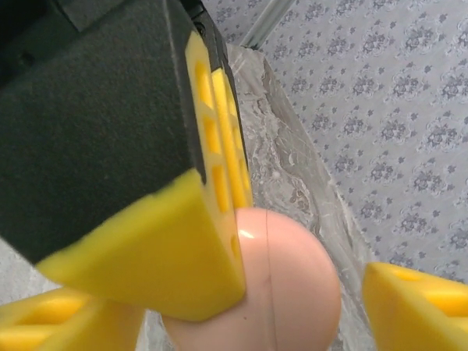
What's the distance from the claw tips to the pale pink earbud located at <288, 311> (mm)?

20 mm

